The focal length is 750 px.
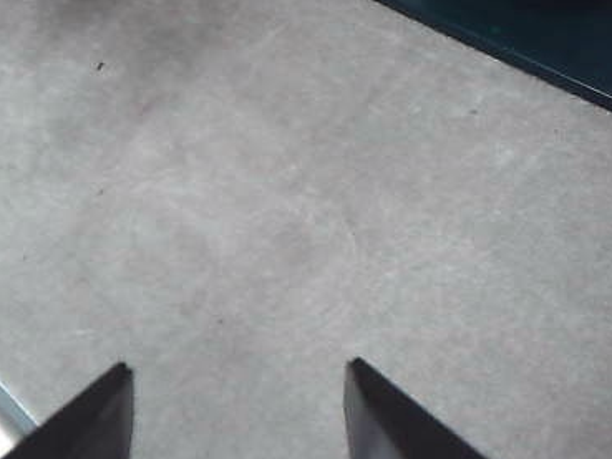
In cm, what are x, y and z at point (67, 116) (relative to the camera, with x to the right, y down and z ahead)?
(-12.7, -6.0, 38.8)

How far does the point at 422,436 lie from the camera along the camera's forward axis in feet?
0.316

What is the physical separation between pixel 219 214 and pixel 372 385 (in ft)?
0.788

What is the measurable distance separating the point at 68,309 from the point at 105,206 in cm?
5.3

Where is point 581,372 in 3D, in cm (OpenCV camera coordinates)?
(10.0, 5.2, 28.8)

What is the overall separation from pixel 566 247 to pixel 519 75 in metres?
0.082

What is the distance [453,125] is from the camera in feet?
1.104

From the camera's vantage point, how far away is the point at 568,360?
0.952ft

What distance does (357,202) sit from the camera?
33.2 cm

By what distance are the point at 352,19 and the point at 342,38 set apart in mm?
12

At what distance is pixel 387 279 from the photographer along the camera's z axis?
1.039ft

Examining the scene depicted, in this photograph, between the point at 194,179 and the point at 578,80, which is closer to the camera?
the point at 578,80

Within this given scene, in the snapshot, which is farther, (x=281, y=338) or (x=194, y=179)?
(x=194, y=179)

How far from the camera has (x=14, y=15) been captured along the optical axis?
1.399ft

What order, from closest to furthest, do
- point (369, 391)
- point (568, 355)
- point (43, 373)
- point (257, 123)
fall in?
point (369, 391)
point (568, 355)
point (43, 373)
point (257, 123)

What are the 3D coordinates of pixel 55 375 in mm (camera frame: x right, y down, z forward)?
(-114, 66, 333)

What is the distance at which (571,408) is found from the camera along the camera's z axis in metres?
0.284

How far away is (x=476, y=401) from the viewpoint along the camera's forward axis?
29.2 centimetres

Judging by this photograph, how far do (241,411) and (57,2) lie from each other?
0.867 feet

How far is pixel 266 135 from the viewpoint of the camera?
35.6 cm

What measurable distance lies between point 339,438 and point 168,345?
8.5 cm

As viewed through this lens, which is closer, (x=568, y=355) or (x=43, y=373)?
(x=568, y=355)

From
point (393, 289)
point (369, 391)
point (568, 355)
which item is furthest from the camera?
point (393, 289)
